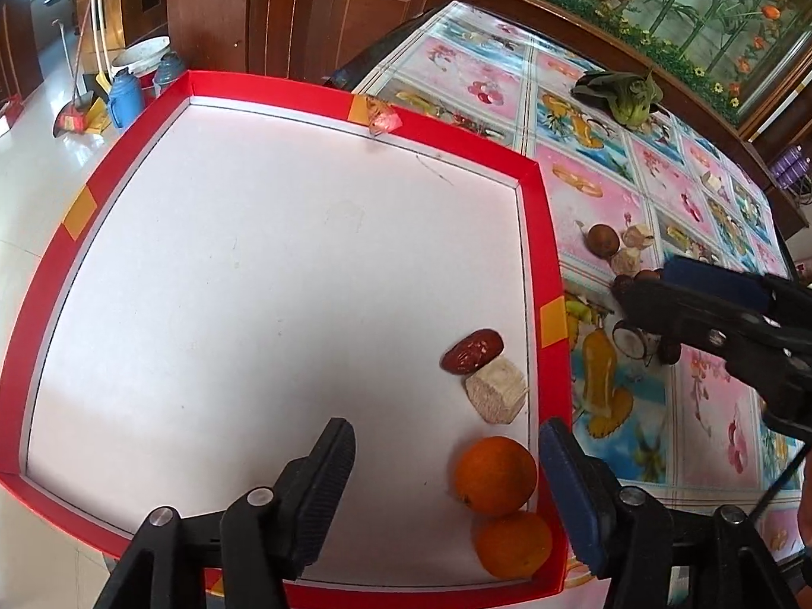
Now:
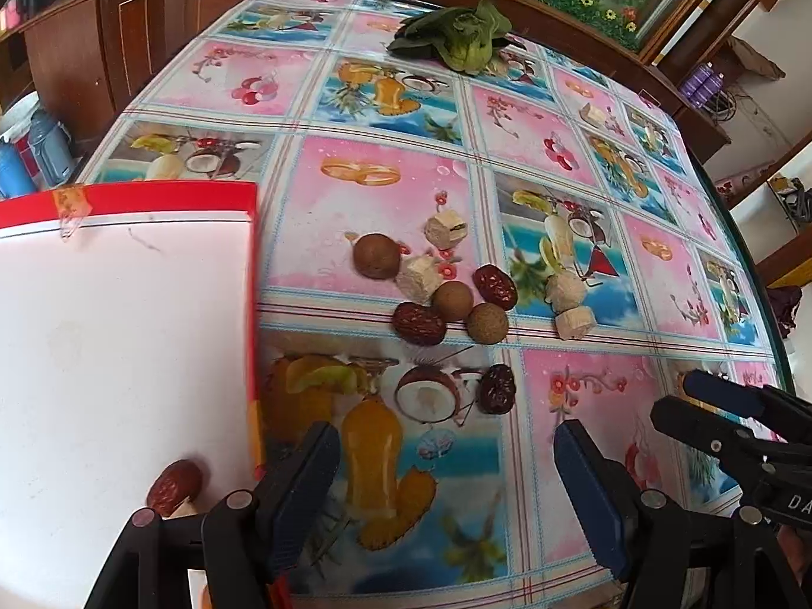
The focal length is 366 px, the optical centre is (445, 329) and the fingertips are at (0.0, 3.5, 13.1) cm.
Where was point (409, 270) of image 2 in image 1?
[626, 254]
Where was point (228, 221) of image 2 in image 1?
[499, 182]
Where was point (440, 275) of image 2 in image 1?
[640, 264]
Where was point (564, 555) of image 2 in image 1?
[695, 482]
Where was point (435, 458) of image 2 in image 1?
[633, 382]
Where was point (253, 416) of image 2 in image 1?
[539, 317]
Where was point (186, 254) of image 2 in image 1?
[469, 192]
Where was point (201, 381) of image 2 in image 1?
[493, 282]
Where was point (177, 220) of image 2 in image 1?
[458, 165]
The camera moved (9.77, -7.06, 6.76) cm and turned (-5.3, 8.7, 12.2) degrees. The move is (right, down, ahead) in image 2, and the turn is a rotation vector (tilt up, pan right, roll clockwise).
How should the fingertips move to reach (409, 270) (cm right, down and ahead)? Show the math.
In image 1: (626, 254)
Lens distortion: too large to triangulate
Estimated depth ≈ 18.3 cm
Right of the camera = (x - centre x) · depth / focal length = (409 - 445) · 18.3 / 366 = -1.8 cm
Down from the camera = (y - centre y) · depth / focal length = (270 - 329) · 18.3 / 366 = -3.0 cm
Offset = (right, down, depth) - fingertips = (-1.8, -3.0, 18.3) - (0.0, 3.5, 13.1) = (-1.8, -6.5, 5.2) cm
Between the fingers? no
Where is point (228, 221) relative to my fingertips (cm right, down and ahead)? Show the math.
In image 1: (499, 182)
Lens distortion: too large to triangulate
Estimated depth ≈ 17.0 cm
Right of the camera ≈ -12.0 cm
Down from the camera ≈ -5.9 cm
Offset = (right, down, depth) - fingertips = (-12.0, -5.9, 17.0) - (0.0, 3.5, 13.1) = (-12.0, -9.4, 3.9) cm
Between the fingers? no
